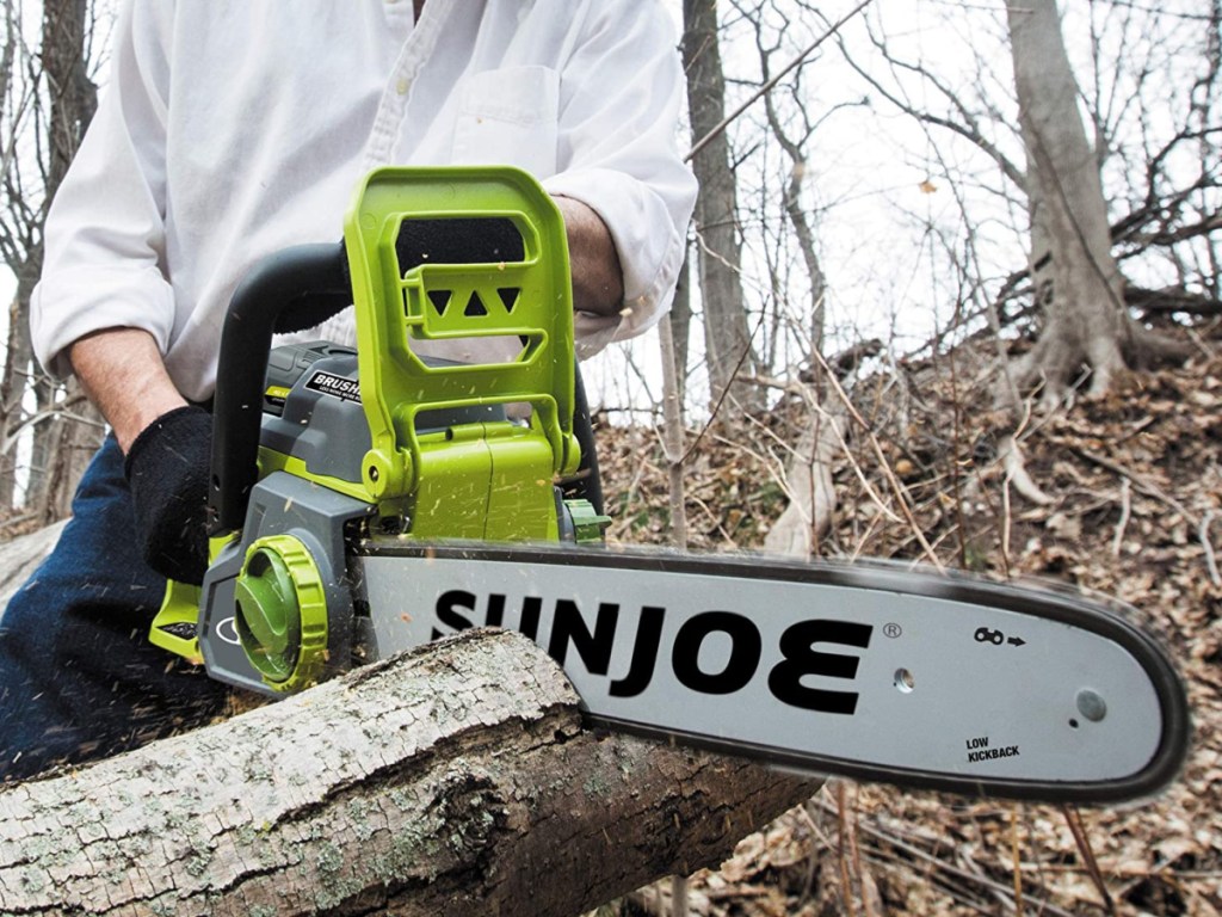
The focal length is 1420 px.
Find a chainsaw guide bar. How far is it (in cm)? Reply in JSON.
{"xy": [820, 660], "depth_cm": 61.3}
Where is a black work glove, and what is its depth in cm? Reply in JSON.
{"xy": [172, 492], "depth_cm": 78.7}
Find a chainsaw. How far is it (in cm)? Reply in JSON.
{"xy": [524, 549], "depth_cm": 66.9}
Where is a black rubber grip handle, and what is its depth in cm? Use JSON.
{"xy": [245, 361], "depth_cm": 75.0}
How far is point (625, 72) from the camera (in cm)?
96.8
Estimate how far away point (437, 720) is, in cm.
63.7
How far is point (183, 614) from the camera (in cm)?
90.0
